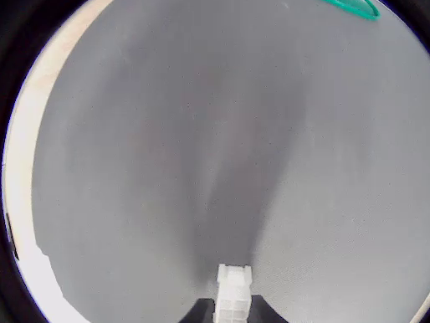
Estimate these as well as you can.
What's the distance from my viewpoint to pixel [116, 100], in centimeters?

about 10.1 cm

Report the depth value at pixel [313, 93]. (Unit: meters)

about 0.087 m

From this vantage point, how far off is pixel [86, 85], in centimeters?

about 10.7 cm

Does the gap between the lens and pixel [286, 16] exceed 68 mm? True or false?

true

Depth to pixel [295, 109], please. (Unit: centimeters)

about 8.8 cm

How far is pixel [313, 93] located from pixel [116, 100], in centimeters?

about 9.1 cm

